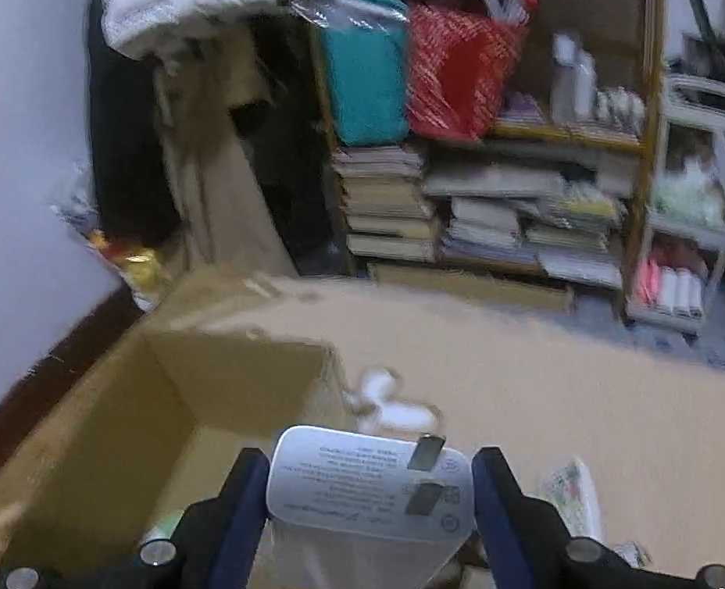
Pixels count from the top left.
- Need depth of the surface at <537, 101> from the camera. Reply in plain English.
- I'd estimate 96.7 cm.
- Which is nearest the camera out of the surface at <601, 192> and the surface at <676, 227>? Reply in plain English.
- The surface at <676, 227> sits closer.
- How far is the surface at <469, 281> from me, looking through this camera? Reply in plain English.
- Looks like 112.2 cm.
